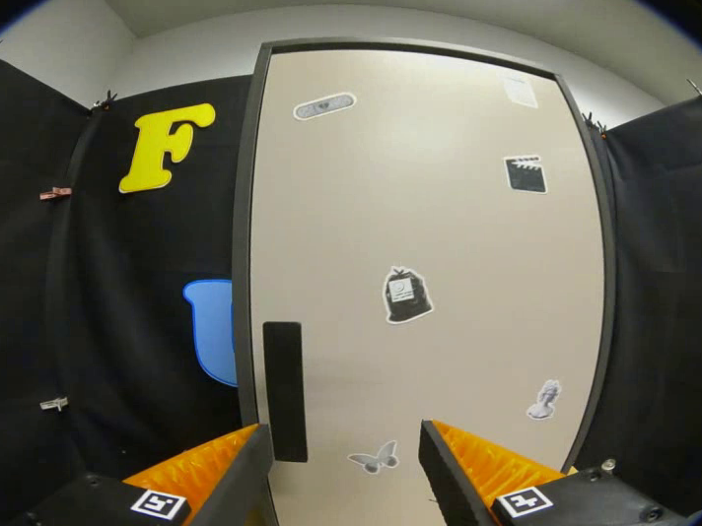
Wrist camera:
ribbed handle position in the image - not in the image
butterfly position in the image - x=376, y=459
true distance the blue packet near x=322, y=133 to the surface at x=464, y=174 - blue packet not found
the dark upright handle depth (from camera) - 26.0 cm
